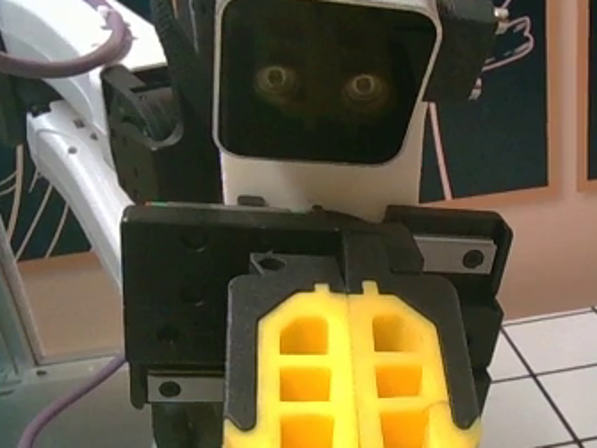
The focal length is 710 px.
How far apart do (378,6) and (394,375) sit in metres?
0.071

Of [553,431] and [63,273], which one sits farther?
[63,273]

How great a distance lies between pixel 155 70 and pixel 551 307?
56.0 cm

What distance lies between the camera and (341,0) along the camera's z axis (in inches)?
5.12

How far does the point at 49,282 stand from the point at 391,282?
65.4cm

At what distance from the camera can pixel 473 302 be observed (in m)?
0.195

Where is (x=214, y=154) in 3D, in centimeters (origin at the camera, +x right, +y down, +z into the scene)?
(-3.3, -2.7, 29.2)

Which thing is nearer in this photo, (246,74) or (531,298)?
(246,74)

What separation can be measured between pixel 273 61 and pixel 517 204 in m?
0.643

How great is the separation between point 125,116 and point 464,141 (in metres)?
0.472

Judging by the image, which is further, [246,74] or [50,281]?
[50,281]

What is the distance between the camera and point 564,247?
0.747m

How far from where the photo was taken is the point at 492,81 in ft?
2.302

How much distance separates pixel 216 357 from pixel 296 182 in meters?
0.050

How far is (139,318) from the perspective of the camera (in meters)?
0.178

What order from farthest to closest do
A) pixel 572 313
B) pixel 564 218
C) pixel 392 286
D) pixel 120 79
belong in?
1. pixel 564 218
2. pixel 572 313
3. pixel 120 79
4. pixel 392 286

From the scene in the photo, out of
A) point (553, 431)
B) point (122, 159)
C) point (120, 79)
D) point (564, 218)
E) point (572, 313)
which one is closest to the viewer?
point (122, 159)

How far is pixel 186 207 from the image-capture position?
0.566 feet

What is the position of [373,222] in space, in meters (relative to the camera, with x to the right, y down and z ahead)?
(0.019, 0.000, 0.179)

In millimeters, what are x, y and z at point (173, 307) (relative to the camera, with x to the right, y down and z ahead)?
(-31, 21, 177)

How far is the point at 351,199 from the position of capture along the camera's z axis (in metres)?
0.189

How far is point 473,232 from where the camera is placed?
0.190 m

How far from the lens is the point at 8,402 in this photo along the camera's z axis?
0.691 metres
